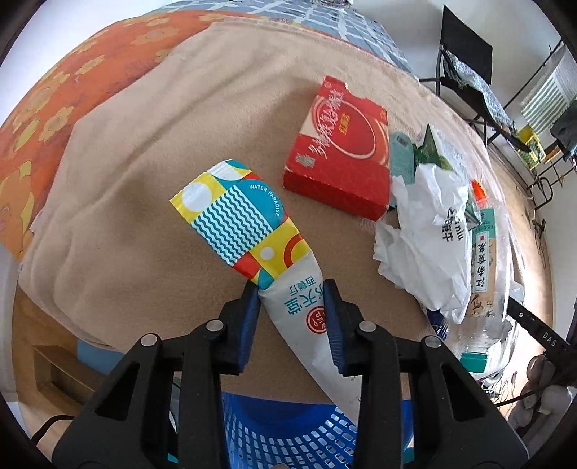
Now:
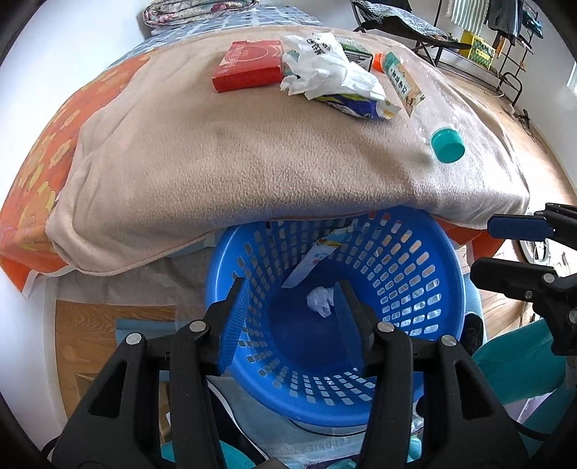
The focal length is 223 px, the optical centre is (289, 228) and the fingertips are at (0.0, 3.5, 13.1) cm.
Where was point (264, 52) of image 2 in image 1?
[370, 144]
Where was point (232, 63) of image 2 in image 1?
[322, 143]
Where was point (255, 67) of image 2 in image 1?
[355, 188]
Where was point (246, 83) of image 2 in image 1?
[329, 200]
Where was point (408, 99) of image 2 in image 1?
[477, 299]
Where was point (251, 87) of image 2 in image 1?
[333, 207]
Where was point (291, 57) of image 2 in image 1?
[407, 201]
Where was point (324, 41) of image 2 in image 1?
[458, 217]
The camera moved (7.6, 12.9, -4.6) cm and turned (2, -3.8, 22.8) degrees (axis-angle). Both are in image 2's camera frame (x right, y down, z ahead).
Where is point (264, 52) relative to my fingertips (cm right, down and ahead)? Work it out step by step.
Same point in image 1: (370, 144)
Lens distortion: too large to triangulate
Estimated depth ≈ 20.9 cm
Right of the camera ≈ -3.0 cm
Down from the camera ≈ -21.4 cm
From the fingertips = (right, down, depth) - fingertips = (-3.0, -21.4, 20.9) - (0.0, 3.5, 13.1) = (-3.0, -24.9, 7.8) cm
Is that point where the fingertips would close? no
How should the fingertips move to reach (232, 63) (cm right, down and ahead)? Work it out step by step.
Same point in image 1: (322, 143)
Lens distortion: too large to triangulate
Estimated depth ≈ 20.0 cm
Right of the camera ≈ -6.7 cm
Down from the camera ≈ -19.1 cm
From the fingertips = (right, down, depth) - fingertips = (-6.7, -19.1, 20.0) - (0.0, 3.5, 13.1) = (-6.7, -22.6, 6.9) cm
Is that point where the fingertips would close? no
